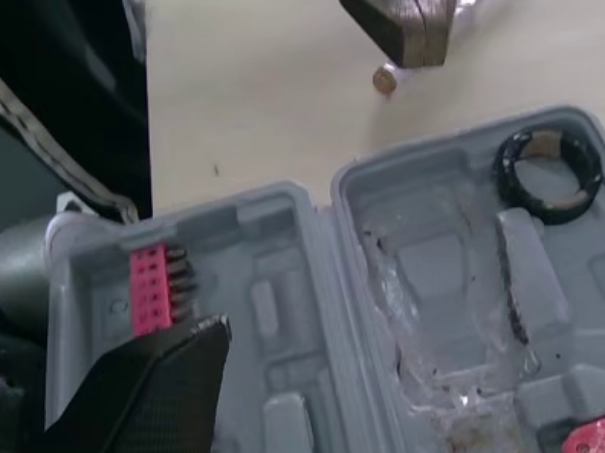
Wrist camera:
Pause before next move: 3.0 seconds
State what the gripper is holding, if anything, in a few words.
nothing
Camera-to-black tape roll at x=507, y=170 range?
252 millimetres.
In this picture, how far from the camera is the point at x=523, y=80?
307 millimetres.
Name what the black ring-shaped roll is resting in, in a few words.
the open grey case
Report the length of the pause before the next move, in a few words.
3.0 seconds
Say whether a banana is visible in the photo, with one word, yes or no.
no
